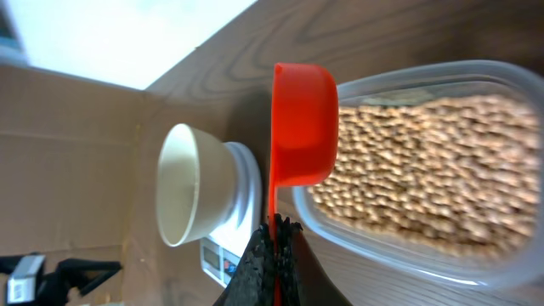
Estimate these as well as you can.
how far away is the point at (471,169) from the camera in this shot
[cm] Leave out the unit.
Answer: 16.0
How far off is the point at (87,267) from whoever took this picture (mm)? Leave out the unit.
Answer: 434
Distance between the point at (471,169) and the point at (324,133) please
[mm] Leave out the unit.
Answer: 117
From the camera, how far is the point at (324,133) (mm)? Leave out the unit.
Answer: 100
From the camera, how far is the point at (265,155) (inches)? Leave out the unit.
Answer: 15.6
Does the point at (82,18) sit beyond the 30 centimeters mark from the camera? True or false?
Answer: true
